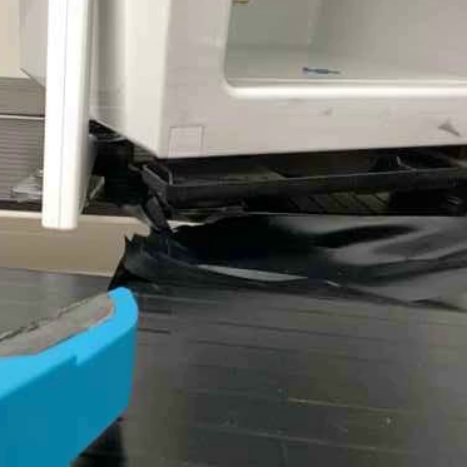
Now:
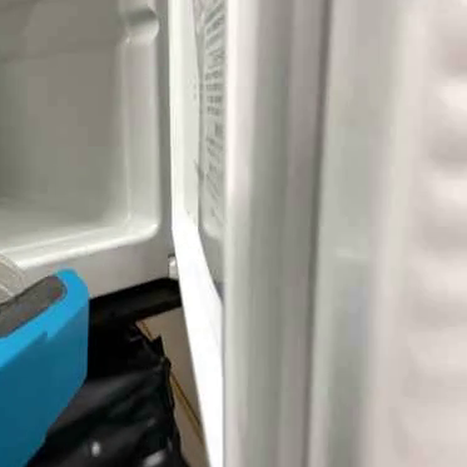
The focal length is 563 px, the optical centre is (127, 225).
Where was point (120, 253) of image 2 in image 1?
out of view
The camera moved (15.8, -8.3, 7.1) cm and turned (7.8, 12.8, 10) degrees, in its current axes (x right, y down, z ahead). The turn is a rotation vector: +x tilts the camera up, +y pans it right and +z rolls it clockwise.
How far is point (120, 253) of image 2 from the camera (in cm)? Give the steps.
Same point in image 1: out of view, so can't triangulate
Depth by eye: about 36.3 cm
